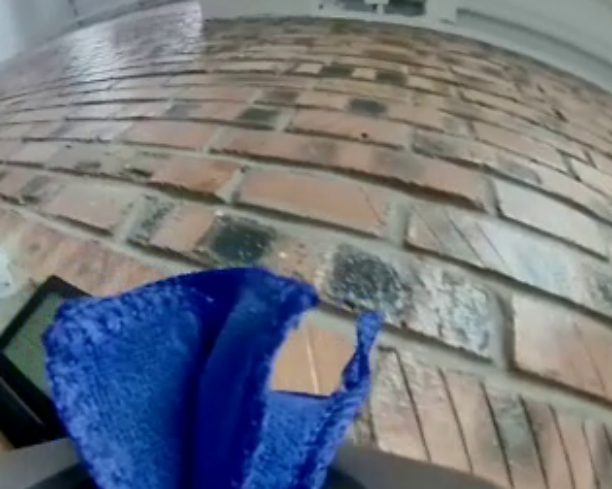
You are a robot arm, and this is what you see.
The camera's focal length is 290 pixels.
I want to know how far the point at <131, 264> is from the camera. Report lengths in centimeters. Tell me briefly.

Somewhere near 16.4 centimetres.

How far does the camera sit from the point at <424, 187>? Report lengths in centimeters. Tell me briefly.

It's about 23.3 centimetres away.

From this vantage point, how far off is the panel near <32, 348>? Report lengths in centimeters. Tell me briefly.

Looks like 10.4 centimetres.

